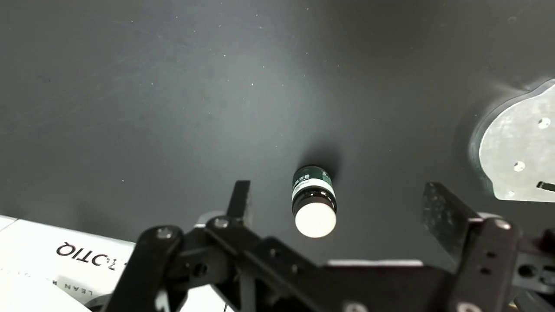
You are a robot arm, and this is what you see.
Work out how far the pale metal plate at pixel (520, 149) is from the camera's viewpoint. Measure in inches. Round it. 19 inches
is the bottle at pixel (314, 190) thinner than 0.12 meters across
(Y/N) Y
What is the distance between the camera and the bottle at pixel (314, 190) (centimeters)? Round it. 44 centimeters
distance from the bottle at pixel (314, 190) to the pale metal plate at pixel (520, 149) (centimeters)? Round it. 32 centimeters
